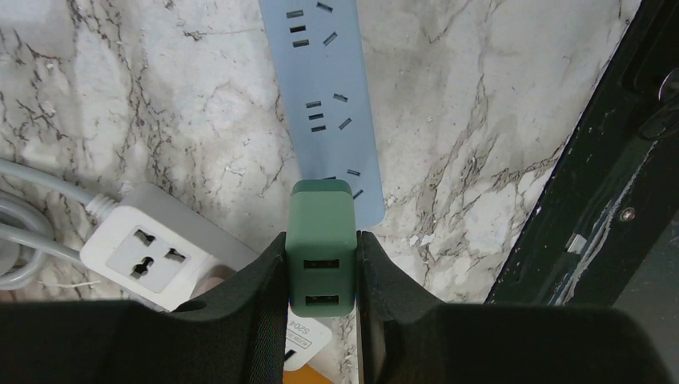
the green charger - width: 1.0 inches
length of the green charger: 2.2 inches
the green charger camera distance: 4.8 inches
